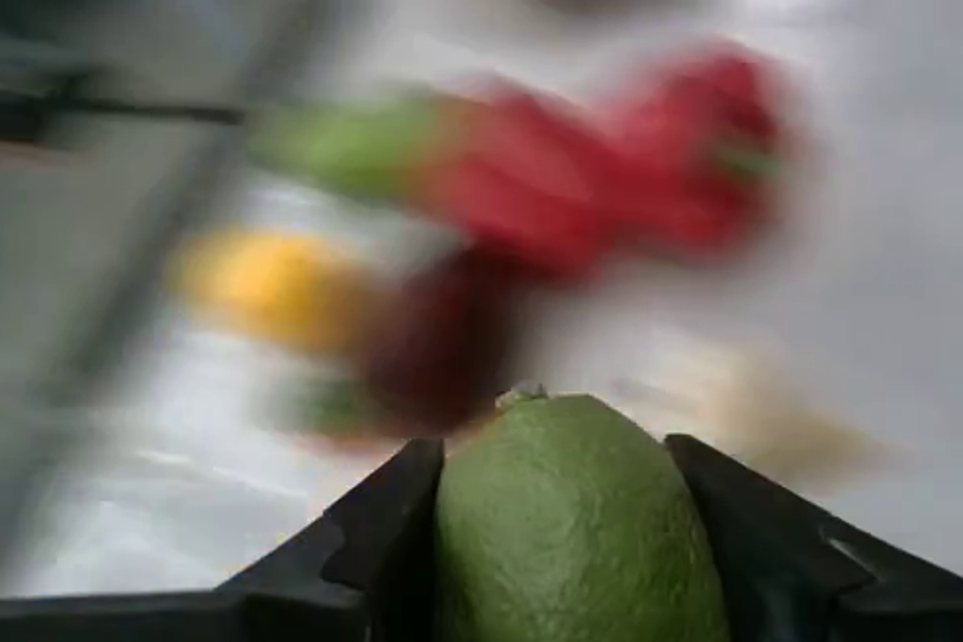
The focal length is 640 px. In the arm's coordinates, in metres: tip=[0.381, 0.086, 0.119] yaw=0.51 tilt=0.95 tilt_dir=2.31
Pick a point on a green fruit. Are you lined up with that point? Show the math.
Green fruit: at (582, 549)
Where the gripper would land if lowered straight down: (560, 470)
Offset right in the image ≈ 0.008 m
Offset up in the image ≈ -0.022 m
Image right, in the arm's axes = (cos(yaw), sin(yaw)) = (cos(0.51), sin(0.51)) = (0.873, 0.488)
Image up, in the arm's axes = (-sin(yaw), cos(yaw)) = (-0.488, 0.873)
Move = offset right × image right + offset up × image up = 0.008 × (0.873, 0.488) + (-0.022) × (-0.488, 0.873) = (0.018, -0.015) m
Target = tip + move = (0.381, 0.086) + (0.018, -0.015) = (0.399, 0.071) m
Distance to move = √(0.018² + (-0.015)²) = 0.023 m
Lined up (within 0.02 m)? 0.023 ≥ 0.02, so no
